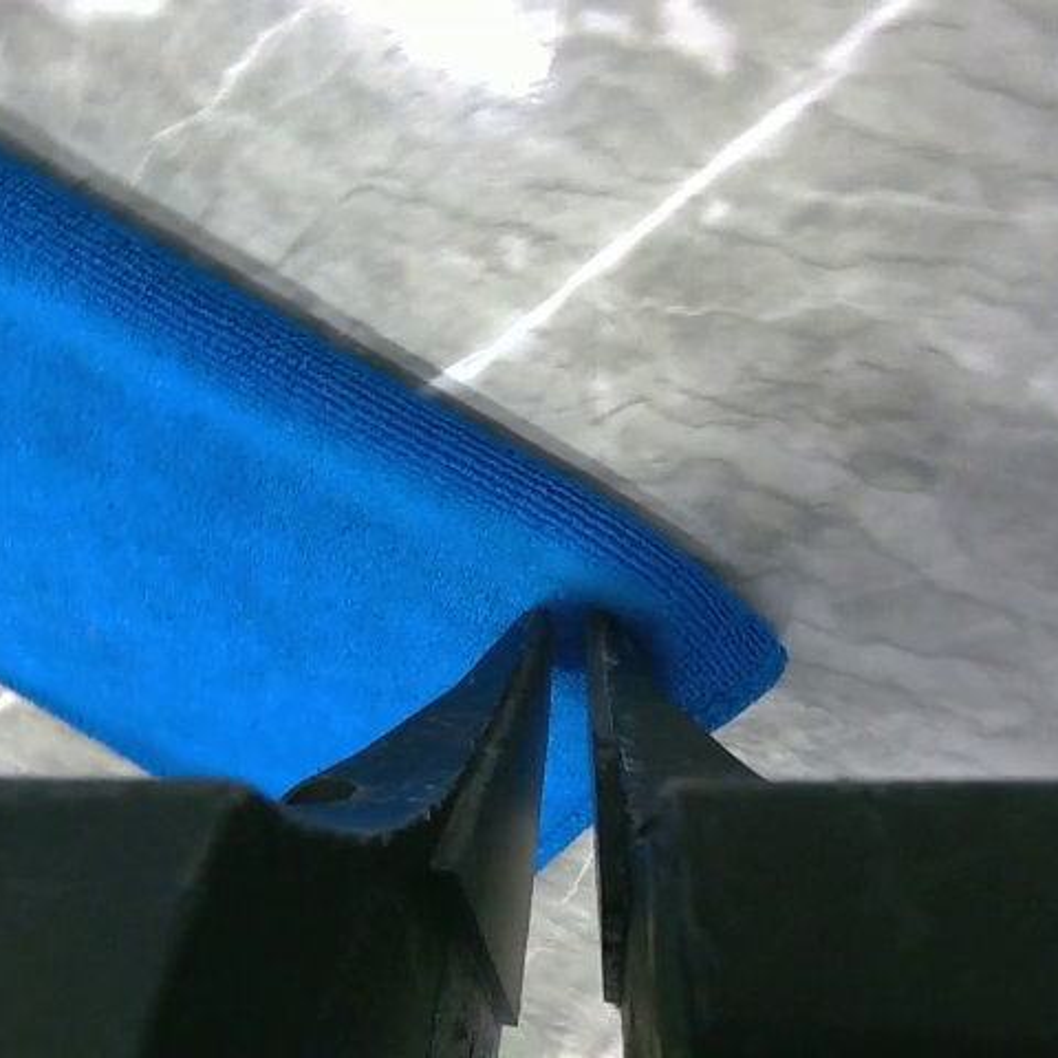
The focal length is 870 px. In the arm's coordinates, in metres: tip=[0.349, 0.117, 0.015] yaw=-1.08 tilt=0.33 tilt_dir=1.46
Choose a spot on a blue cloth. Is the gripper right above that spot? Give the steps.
Blue cloth: at (164, 508)
Where the gripper would land: (568, 632)
Error right in the picture ≈ -0.077 m
Error up in the picture ≈ 0.011 m
Picture right, in the arm's axes = (cos(yaw), sin(yaw)) = (cos(-1.08), sin(-1.08)) = (0.471, -0.882)
Picture up, in the arm's axes = (-sin(yaw), cos(yaw)) = (0.882, 0.471)
Move = error right × picture right + error up × picture up = -0.077 × (0.471, -0.882) + 0.011 × (0.882, 0.471) = (-0.027, 0.073) m
New position = tip + move = (0.349, 0.117) + (-0.027, 0.073) = (0.322, 0.190) m
Length of the move = √((-0.027)² + 0.073²) = 0.078 m
Lined up (within 0.02 m)? 0.078 ≥ 0.02, so no
